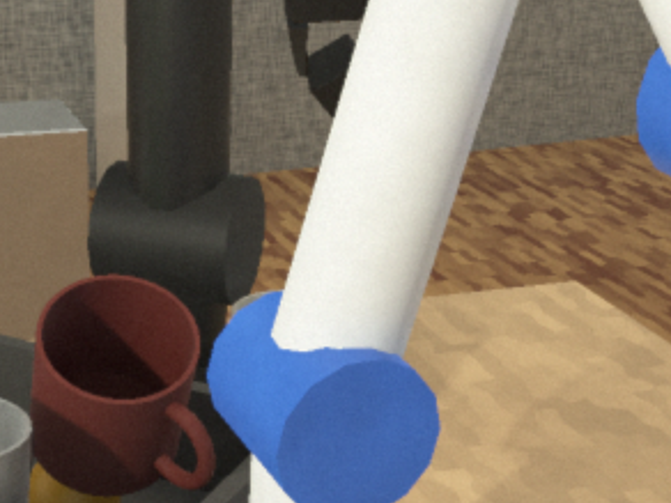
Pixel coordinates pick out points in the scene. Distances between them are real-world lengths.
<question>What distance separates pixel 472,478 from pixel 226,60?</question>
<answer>33.2 cm</answer>
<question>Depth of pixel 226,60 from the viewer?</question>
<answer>96.0 cm</answer>
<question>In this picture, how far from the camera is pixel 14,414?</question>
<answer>73.4 cm</answer>
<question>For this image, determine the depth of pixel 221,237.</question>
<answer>96.2 cm</answer>
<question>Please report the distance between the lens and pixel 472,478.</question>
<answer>96.3 cm</answer>
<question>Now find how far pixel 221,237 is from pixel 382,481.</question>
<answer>35.4 cm</answer>
